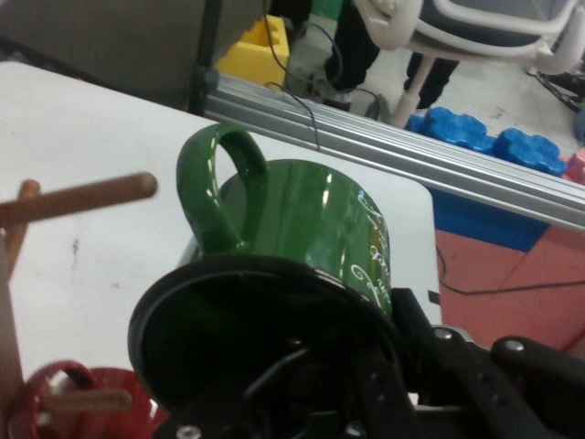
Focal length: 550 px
**Question:** Need to know the nearer one: point column 94, row 231 or point column 383, row 385.
**Answer:** point column 383, row 385

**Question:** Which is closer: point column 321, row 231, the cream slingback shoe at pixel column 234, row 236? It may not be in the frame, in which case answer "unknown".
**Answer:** unknown

**Question:** Find a wooden peg and give the pixel. It may not be in the frame, in which case answer "unknown".
**Answer:** column 83, row 202

